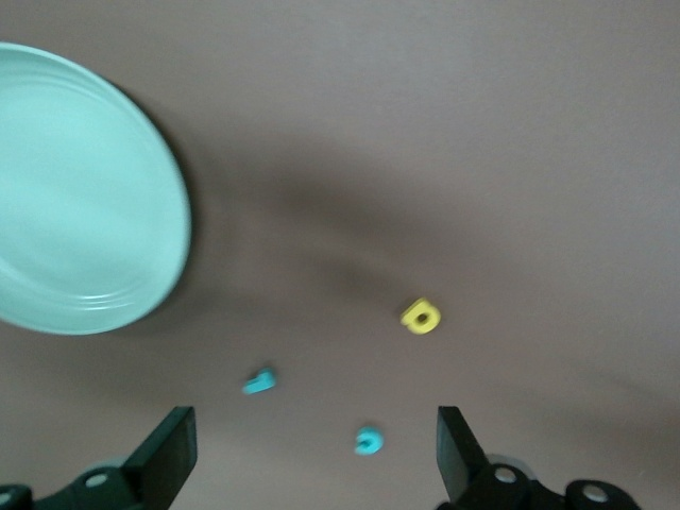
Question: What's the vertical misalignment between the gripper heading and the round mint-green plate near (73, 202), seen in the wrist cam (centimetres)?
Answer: Up by 9.2 centimeters

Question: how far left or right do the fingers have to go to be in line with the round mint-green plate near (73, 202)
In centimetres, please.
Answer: Left by 18.7 centimeters

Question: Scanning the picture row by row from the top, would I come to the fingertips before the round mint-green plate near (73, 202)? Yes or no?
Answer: No

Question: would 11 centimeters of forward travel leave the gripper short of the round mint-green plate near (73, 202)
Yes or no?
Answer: Yes

